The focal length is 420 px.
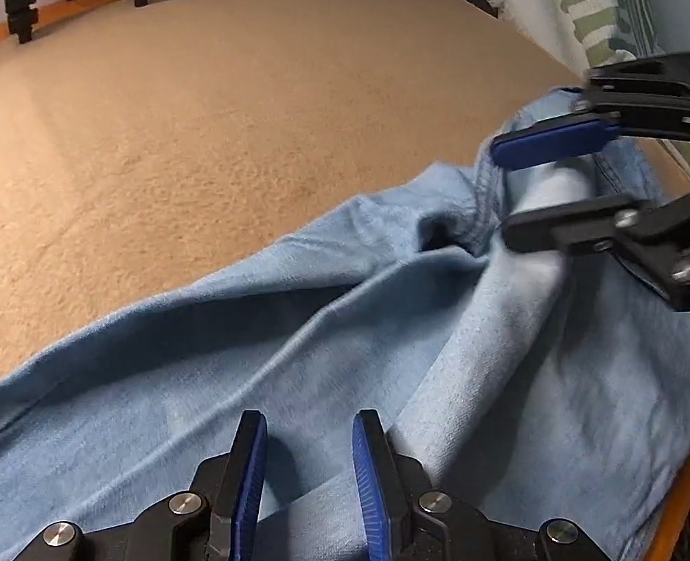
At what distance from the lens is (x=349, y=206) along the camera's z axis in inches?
6.45

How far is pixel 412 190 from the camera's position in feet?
0.577

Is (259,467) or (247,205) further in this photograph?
(247,205)

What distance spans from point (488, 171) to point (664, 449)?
0.147 m

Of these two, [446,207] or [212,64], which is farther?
[212,64]

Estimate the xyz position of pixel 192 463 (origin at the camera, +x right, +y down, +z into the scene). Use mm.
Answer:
(-43, 52, 106)

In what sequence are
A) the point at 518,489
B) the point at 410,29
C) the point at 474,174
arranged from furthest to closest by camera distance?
the point at 410,29, the point at 474,174, the point at 518,489

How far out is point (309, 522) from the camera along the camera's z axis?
9.4 cm

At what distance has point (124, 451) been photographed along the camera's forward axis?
103 millimetres

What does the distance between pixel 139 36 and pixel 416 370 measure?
28.3 centimetres

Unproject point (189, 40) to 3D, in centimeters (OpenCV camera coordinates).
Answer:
(-10.3, -16.9, 24.4)

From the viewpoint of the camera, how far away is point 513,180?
0.183 m

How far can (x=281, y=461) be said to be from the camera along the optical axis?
11.1 centimetres

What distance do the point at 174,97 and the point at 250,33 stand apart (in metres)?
0.100

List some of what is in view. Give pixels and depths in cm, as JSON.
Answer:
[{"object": "tan carpeted worktop", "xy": [126, 147], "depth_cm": 17.6}]

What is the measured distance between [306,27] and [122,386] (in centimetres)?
28.8

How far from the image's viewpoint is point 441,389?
0.116 meters

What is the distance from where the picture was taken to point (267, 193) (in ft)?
0.583
